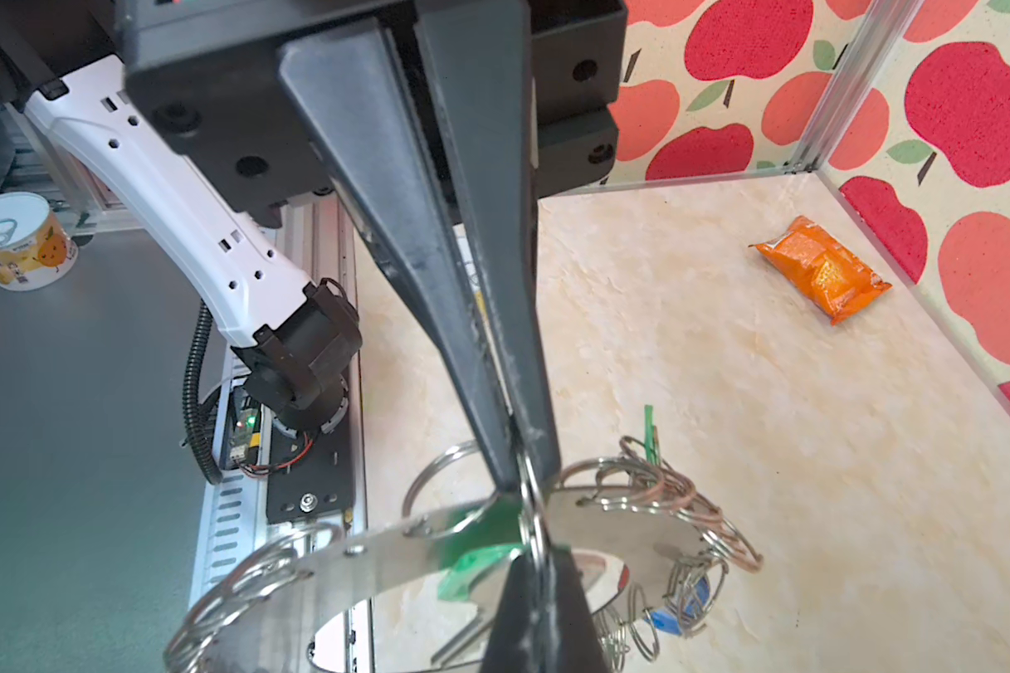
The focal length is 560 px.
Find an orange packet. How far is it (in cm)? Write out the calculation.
Position in the image: (838, 281)
Endpoints: (799, 290), (842, 246)
Apparent span = sqrt((842 - 799)^2 + (290 - 246)^2) = 62 px
Actual span ≈ 7.6 cm
Distance from the camera = focal length * actual span / apparent span = 560 * 7.6 / 62 = 68.6 cm
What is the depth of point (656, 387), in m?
0.60
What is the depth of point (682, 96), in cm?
79.2
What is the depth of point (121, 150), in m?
0.35
